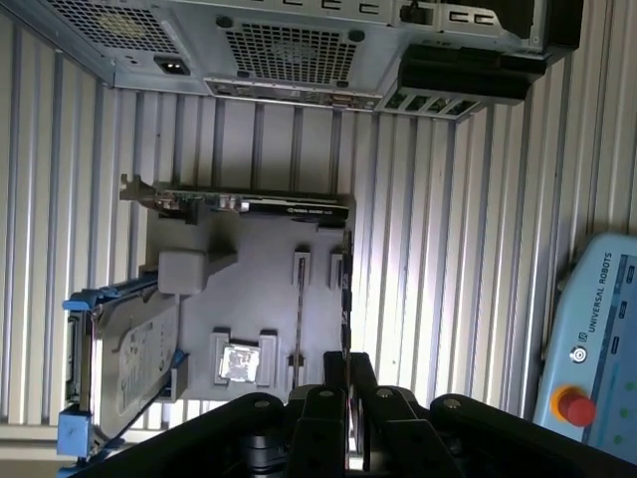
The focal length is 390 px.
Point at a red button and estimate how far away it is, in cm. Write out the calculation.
Pixel: (575, 407)
Endpoints: (568, 420), (586, 396)
Apparent span = √((586 − 568)² + (420 − 396)²) = 30 px
Actual span ≈ 2.8 cm
Depth = focal length × actual span / apparent span = 390 × 2.8 / 30 = 36.4 cm
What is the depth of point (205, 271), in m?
0.265
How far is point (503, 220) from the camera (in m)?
0.413
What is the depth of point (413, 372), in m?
0.417
